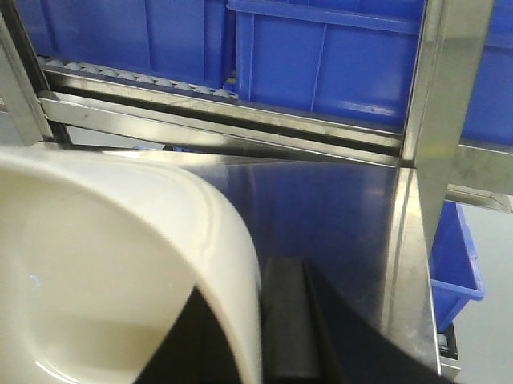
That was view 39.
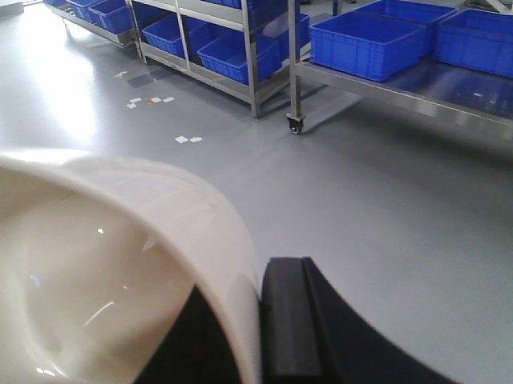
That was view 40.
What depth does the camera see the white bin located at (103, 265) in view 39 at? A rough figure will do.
15 cm
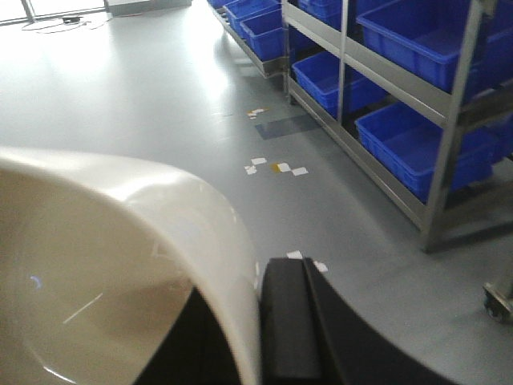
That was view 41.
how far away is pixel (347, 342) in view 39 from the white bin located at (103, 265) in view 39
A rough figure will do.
10 cm
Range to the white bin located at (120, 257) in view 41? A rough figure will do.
16 cm
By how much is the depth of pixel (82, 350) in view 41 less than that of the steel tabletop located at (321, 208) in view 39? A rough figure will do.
32 cm
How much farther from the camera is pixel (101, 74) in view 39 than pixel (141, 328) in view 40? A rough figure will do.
48 cm
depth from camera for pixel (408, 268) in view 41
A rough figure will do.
132 cm
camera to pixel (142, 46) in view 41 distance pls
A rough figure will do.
348 cm
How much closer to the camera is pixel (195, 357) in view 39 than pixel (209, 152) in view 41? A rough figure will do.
193 cm
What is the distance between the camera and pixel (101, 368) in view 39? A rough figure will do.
15 cm
